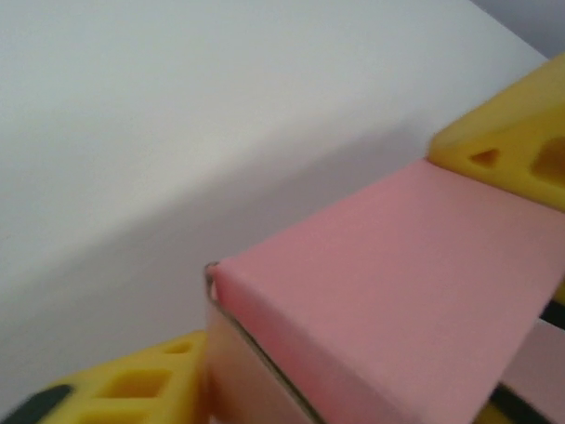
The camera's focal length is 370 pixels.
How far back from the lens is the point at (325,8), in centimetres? That's 33.9 centimetres.
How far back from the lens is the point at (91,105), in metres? Approximately 0.180 metres.
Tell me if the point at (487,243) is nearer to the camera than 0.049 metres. No.
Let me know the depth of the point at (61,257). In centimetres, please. I'd estimate 13.7 centimetres.
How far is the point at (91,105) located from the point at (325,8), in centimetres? Roughly 24.9 centimetres in a straight line.
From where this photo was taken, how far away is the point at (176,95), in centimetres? Roughly 20.6 centimetres.
